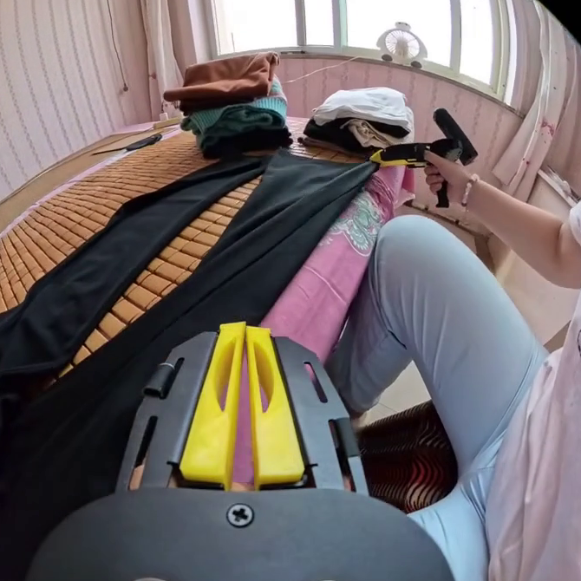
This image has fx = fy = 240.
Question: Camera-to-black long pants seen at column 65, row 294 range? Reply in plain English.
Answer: 304mm from the camera.

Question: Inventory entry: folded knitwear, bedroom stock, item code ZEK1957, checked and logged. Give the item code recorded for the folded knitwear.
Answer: Item code ZEK1957

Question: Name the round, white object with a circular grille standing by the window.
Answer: It is a small electric fan.

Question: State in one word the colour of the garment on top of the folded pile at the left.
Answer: Brown

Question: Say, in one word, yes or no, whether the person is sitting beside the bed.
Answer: Yes

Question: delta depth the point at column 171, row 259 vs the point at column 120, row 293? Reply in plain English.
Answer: Close to 62mm.

